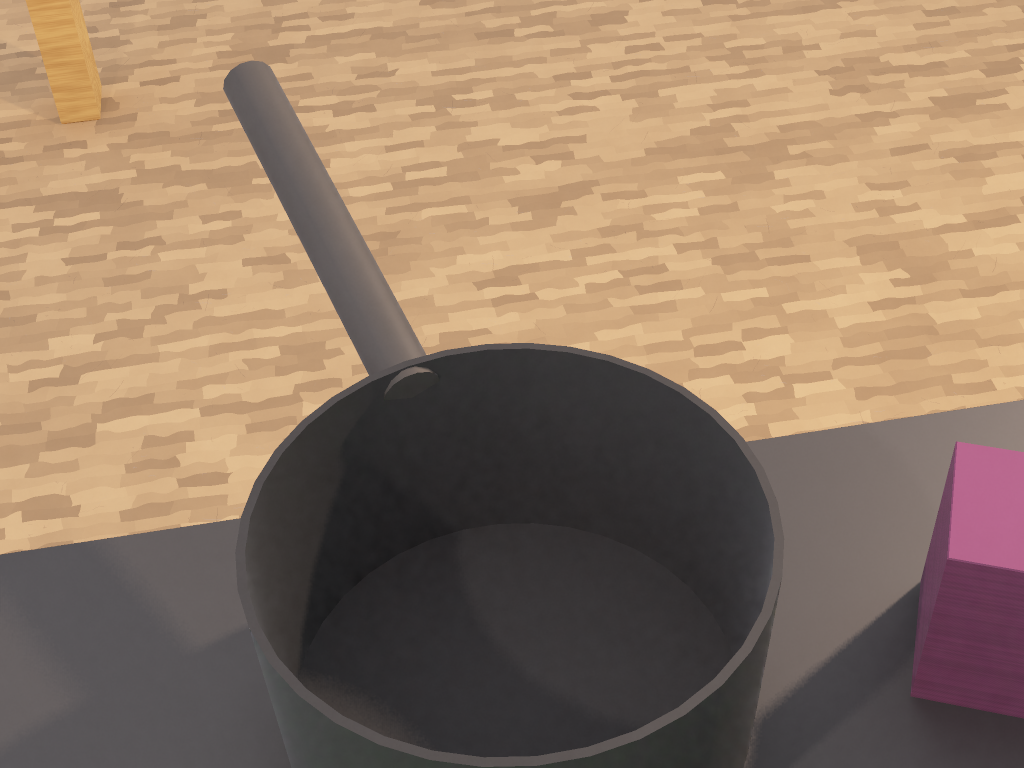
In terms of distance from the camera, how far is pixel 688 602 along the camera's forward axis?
55.6 cm

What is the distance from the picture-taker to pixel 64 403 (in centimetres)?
181.8

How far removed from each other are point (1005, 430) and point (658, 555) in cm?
16.4

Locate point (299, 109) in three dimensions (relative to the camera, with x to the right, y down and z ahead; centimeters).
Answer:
(-32.1, -41.5, 225.9)

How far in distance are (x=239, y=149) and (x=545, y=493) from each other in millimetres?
1711

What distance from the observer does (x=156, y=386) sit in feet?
6.017

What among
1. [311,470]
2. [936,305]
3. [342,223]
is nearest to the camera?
[311,470]

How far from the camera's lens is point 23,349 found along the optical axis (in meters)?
1.890

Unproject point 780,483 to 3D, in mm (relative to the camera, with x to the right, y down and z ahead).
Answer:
(108, 40, 602)

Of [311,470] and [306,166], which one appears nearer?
[311,470]

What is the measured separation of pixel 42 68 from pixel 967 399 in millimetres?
1505

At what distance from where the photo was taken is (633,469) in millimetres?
547

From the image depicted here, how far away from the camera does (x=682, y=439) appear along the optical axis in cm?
51.8

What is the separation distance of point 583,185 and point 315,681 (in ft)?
5.311

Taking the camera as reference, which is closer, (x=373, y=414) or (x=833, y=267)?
(x=373, y=414)

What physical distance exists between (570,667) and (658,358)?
132.0 cm

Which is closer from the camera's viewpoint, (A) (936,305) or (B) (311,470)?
(B) (311,470)

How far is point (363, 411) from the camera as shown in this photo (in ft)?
1.707

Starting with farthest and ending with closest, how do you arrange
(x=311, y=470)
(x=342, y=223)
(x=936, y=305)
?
(x=936, y=305)
(x=342, y=223)
(x=311, y=470)

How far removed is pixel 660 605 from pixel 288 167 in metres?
0.219

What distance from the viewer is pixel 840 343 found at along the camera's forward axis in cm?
185.0

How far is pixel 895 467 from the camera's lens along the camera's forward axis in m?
0.606

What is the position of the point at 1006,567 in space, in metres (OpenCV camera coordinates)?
(0.156, 0.058, 0.471)
